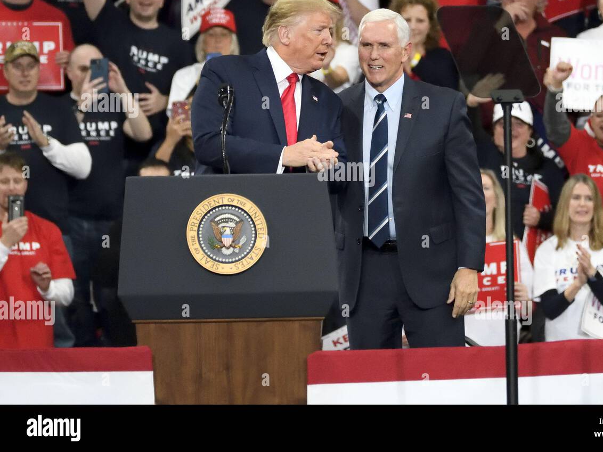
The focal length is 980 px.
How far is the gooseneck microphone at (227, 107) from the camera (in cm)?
261.5
